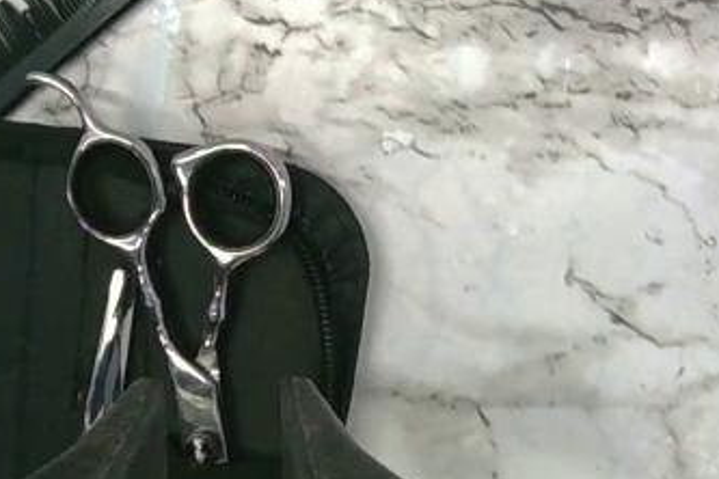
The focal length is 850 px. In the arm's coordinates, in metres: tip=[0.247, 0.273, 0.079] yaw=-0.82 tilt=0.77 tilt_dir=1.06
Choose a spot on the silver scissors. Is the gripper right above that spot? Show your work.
Silver scissors: at (195, 376)
Spot straight below the gripper: (302, 330)
Error right in the image ≈ -0.026 m
Error up in the image ≈ -0.012 m
Image right, in the arm's axes = (cos(yaw), sin(yaw)) = (cos(-0.82), sin(-0.82)) = (0.682, -0.731)
Image up, in the arm's axes = (-sin(yaw), cos(yaw)) = (0.731, 0.682)
Move = error right * image right + error up * image up = -0.026 * (0.682, -0.731) + (-0.012) * (0.731, 0.682) = (-0.027, 0.011) m
Goal = tip + move = (0.247, 0.273) + (-0.027, 0.011) = (0.220, 0.284) m
Length of the move = sqrt((-0.027)^2 + 0.011^2) = 0.029 m
Lined up (within 0.02 m)? 0.029 >= 0.02, so no
